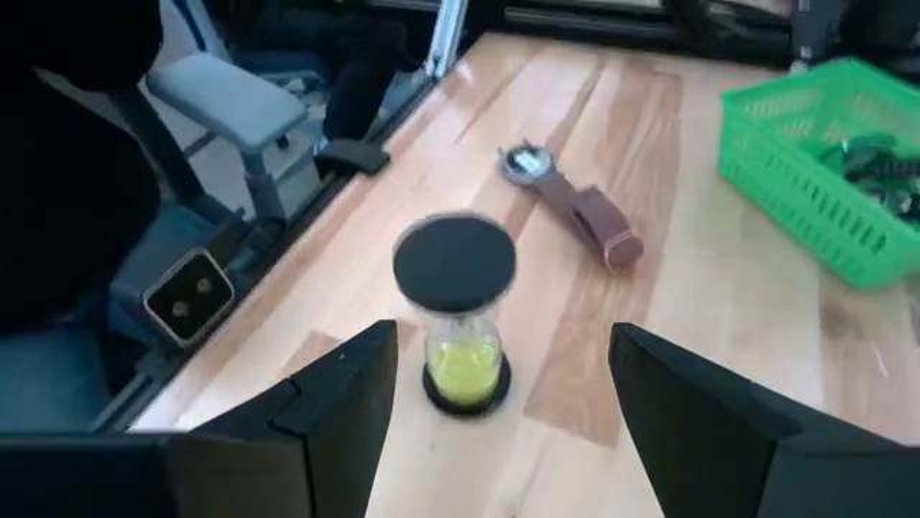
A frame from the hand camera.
Straight-line from the fingertips, is the black top cap seen at (454,252) further than 4.1 centimeters away?
Yes
the spot where the black top cap seen at (454,252) is: what camera-relative move (left/right, up/down, forward/back) gets the brown strap seen at (582,207) there? In centimetres, please.
7.9 centimeters to the left / 3.0 centimeters down / 11.8 centimeters back
